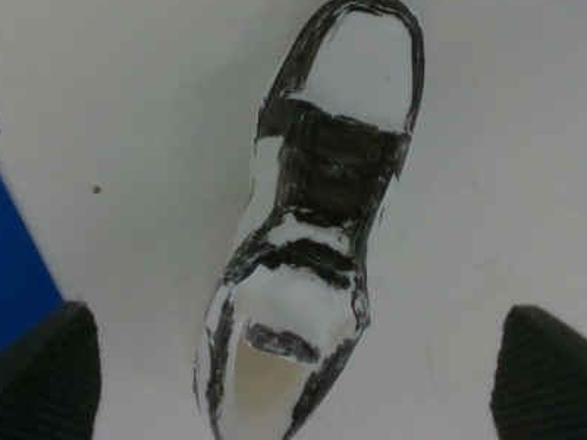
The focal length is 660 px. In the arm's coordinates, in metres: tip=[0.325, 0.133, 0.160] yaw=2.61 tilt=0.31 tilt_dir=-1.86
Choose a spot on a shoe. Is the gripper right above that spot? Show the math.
Shoe: pixel (288, 307)
Spot straight below the gripper: (305, 265)
Gap right in the picture ≈ -0.005 m
Gap up in the picture ≈ -0.012 m
Picture right, in the arm's axes = (cos(yaw), sin(yaw)) = (cos(2.61), sin(2.61)) = (-0.862, 0.507)
Picture up, in the arm's axes = (-sin(yaw), cos(yaw)) = (-0.507, -0.862)
Move = gap right × picture right + gap up × picture up = -0.005 × (-0.862, 0.507) + (-0.012) × (-0.507, -0.862) = (0.010, 0.008) m
New position = tip + move = (0.325, 0.133) + (0.010, 0.008) = (0.335, 0.141) m
Distance to move = √(0.010² + 0.008²) = 0.013 m
Lined up (within 0.02 m)? 0.013 < 0.02, so yes
